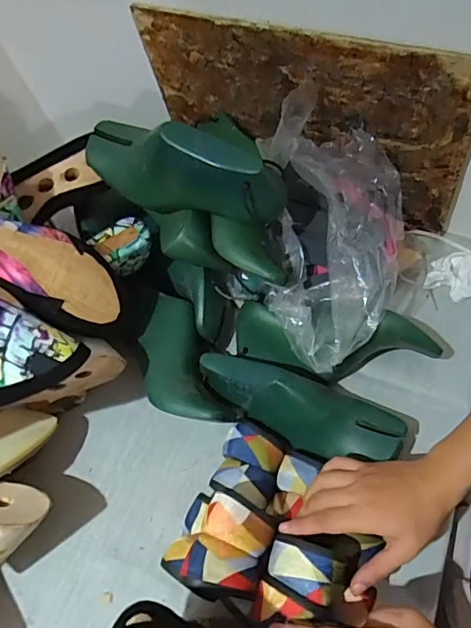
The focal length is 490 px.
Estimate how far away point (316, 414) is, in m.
0.48
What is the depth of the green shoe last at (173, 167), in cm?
50.3
